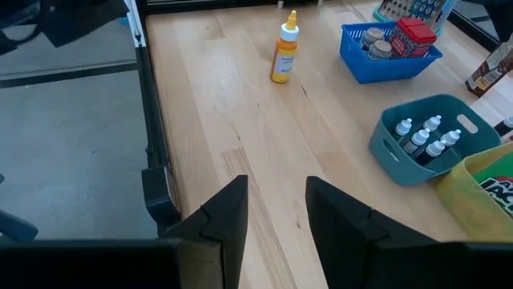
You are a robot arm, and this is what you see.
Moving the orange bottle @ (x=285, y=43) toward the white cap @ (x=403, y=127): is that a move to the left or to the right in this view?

Right

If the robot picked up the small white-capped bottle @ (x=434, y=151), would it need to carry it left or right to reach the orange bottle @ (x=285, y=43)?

Left

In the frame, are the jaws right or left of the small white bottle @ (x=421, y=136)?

Left

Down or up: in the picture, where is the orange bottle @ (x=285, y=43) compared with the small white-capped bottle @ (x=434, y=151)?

Up

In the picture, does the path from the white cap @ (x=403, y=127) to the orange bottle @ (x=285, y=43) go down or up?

Up

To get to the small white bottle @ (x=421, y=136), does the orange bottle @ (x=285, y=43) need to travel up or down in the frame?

Down

